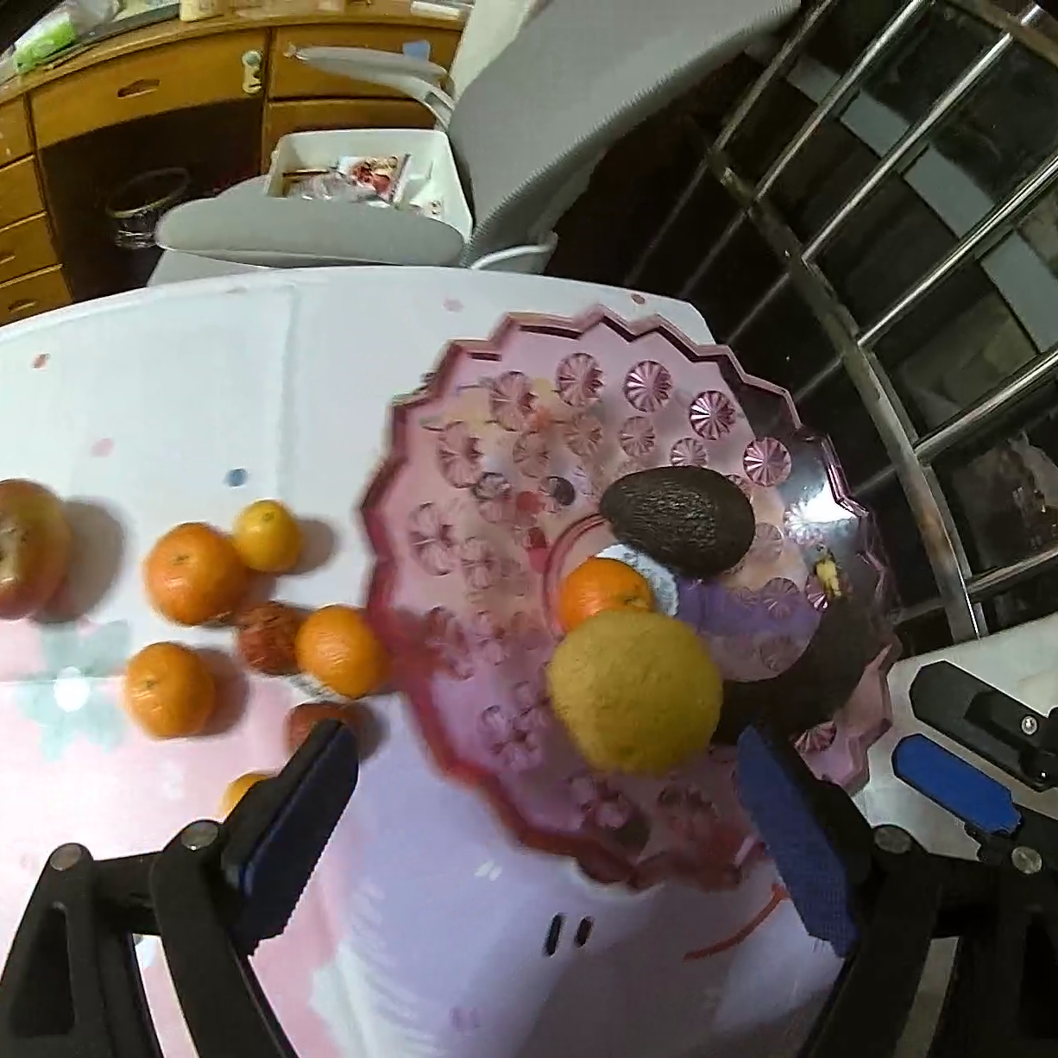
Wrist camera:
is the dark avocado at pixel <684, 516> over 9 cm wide nope
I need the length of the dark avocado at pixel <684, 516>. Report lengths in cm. 7.5 cm
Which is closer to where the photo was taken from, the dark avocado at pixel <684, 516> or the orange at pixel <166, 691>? the orange
